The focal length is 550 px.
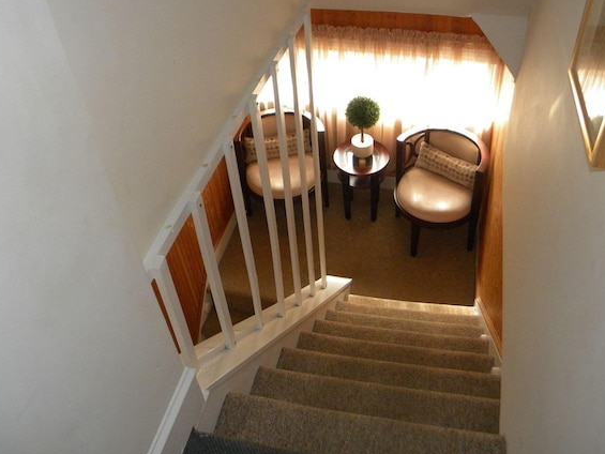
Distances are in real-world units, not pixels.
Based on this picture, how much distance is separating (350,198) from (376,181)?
0.37 meters

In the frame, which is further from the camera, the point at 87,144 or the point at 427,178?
the point at 427,178

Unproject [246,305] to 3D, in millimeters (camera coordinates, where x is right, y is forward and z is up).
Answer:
(-430, 4290, -608)

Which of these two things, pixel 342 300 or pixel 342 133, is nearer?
pixel 342 300

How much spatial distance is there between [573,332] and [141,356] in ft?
3.33

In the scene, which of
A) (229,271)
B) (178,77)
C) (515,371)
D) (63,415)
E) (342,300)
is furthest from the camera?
(229,271)

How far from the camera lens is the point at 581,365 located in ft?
3.62

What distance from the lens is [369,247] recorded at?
464cm

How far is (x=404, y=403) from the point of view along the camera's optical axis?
2.11m

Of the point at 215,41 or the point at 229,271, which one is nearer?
the point at 215,41

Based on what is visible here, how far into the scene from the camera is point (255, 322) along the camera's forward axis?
244 centimetres

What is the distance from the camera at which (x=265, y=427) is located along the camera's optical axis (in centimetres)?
192

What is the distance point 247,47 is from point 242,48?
0.17 ft

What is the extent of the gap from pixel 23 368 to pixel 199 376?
40.6 inches

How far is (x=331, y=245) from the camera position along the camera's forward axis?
4680 millimetres

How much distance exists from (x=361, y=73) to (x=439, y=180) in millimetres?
1078

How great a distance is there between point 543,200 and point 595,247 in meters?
0.65

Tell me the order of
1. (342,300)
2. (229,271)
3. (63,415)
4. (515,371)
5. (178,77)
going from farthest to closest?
1. (229,271)
2. (342,300)
3. (515,371)
4. (178,77)
5. (63,415)

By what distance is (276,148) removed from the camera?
4.63m

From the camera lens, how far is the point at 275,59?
7.43 feet

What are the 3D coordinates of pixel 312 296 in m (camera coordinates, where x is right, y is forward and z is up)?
(0.06, 3.16, -0.39)

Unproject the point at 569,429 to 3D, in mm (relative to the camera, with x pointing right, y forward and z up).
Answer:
(559, 1157, -425)

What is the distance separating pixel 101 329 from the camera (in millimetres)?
1186
